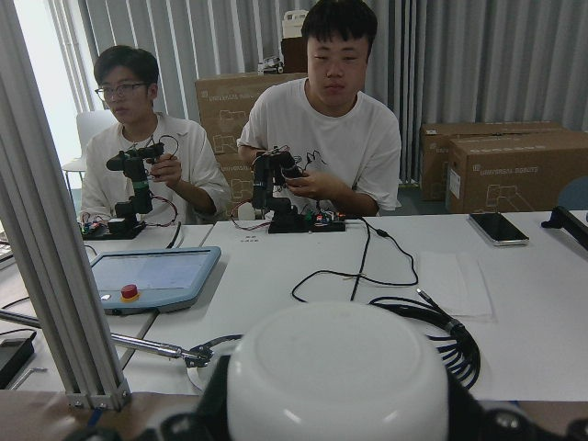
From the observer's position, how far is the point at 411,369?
10.7cm

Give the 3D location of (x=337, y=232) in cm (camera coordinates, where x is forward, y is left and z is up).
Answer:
(107.8, -10.5, -3.1)

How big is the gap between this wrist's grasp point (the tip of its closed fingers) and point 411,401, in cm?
6.5

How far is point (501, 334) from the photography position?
69.1 centimetres

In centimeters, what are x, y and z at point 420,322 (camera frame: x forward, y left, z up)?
(73.3, -21.3, -17.6)

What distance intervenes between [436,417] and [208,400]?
0.06 m

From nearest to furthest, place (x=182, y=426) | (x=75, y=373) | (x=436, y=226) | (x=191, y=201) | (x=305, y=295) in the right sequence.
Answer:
(x=182, y=426) < (x=75, y=373) < (x=305, y=295) < (x=436, y=226) < (x=191, y=201)

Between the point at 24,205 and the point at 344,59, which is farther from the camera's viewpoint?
the point at 344,59

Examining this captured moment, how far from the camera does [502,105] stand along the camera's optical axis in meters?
3.17

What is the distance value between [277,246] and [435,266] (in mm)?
367

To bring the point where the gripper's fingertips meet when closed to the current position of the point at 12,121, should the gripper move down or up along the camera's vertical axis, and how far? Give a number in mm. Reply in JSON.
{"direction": "up", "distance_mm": 144}

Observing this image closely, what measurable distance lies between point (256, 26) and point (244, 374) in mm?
3226

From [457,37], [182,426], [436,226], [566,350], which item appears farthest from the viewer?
[457,37]

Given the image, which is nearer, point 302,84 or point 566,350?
point 566,350

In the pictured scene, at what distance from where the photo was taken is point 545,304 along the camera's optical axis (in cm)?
75.5

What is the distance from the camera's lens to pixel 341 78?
117.0 centimetres

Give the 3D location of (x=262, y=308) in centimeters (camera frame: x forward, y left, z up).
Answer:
(80.7, 6.4, -16.6)

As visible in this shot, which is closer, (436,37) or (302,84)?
(302,84)

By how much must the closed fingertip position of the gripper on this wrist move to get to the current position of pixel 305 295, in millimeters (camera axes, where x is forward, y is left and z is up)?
(677, -7, -89)

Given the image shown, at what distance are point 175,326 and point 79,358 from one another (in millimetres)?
301

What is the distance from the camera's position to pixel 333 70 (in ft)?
3.79

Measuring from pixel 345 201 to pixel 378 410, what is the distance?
127.2cm

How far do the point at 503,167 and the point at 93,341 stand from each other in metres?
2.53

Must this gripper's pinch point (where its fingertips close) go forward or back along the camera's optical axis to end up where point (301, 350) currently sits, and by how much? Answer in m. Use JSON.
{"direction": "back", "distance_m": 0.045}

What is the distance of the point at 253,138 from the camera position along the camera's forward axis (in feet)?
4.78

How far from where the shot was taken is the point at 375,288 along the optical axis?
0.84m

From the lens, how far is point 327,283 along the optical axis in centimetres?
87.0
